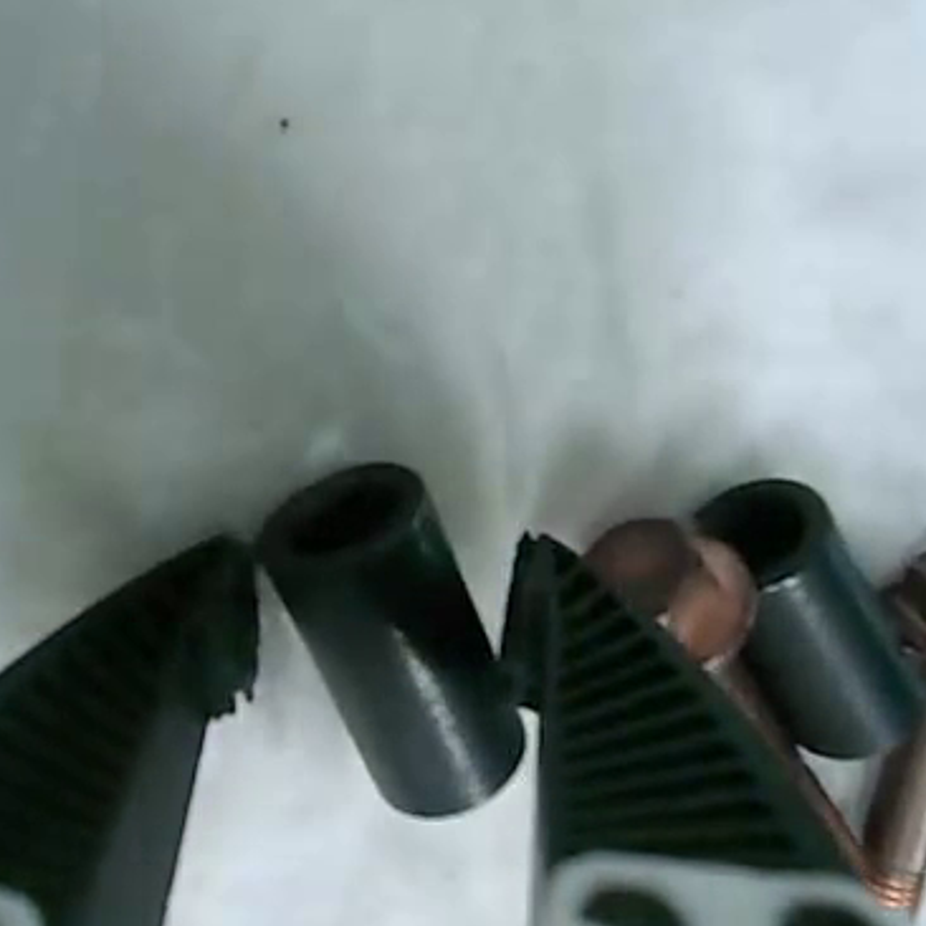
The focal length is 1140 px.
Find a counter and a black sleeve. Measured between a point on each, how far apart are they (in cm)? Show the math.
Counter: pixel (3, 153), depth ≈ 10.6 cm
Black sleeve: pixel (393, 631), depth ≈ 12.2 cm
Offset across the image ≈ 6.1 cm
Depth offset = 12.2 − 10.6 = 1.6 cm
Distance = √(offset across the image² + depth offset²) = √(6.1² + 1.6²) = 6.3 cm
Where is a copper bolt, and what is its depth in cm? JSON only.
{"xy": [671, 590], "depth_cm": 14.0}
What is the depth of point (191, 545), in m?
0.127
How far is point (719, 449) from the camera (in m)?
0.152
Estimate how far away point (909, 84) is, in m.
0.144
